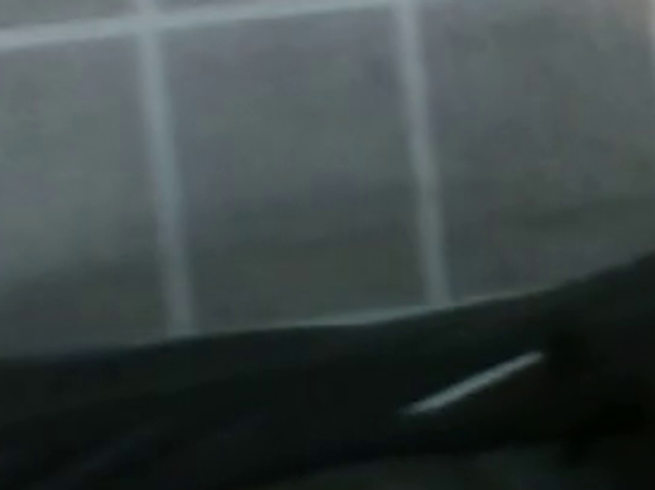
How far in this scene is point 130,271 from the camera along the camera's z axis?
0.715 ft

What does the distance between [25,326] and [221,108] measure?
0.147ft

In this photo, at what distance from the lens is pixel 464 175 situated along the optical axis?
22.7cm

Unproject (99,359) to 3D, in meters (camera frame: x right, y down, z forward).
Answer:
(-0.034, 0.017, 0.214)

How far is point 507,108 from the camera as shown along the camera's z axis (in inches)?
9.04

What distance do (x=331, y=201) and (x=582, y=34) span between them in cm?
4.8

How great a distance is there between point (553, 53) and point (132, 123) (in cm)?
6.7

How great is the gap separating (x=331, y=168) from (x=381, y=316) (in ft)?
0.080

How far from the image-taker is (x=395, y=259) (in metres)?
0.224

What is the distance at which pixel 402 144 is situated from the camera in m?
0.227

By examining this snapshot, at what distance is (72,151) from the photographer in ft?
0.718

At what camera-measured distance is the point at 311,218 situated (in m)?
0.223

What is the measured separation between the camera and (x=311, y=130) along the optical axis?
22.5 centimetres

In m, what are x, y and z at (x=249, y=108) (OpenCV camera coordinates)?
(-0.012, -0.021, 0.224)

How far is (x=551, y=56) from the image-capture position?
0.760 ft

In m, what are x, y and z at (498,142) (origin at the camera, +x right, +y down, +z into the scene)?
(0.027, -0.016, 0.229)
